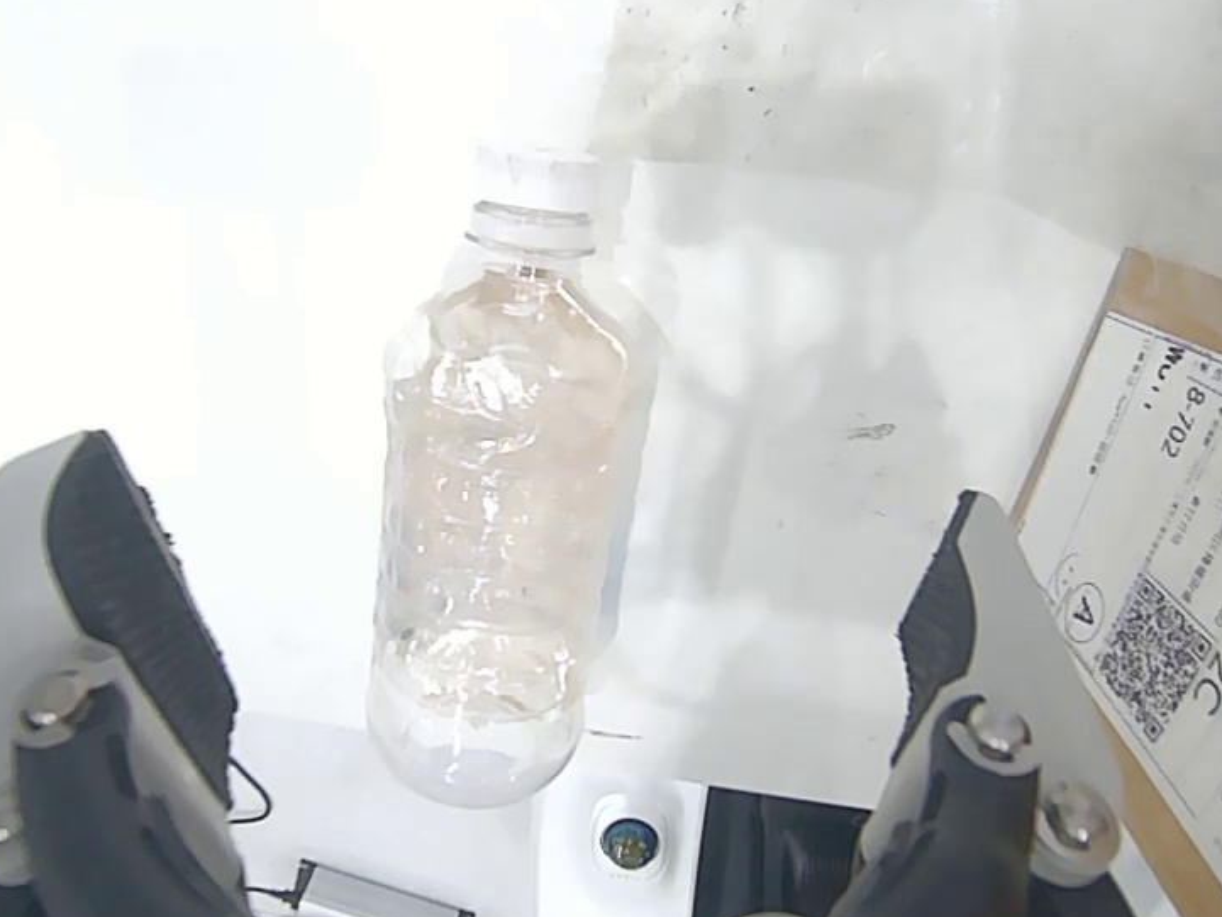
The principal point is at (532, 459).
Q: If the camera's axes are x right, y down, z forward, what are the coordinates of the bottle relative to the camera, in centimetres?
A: (-0.8, -1.9, 18.7)
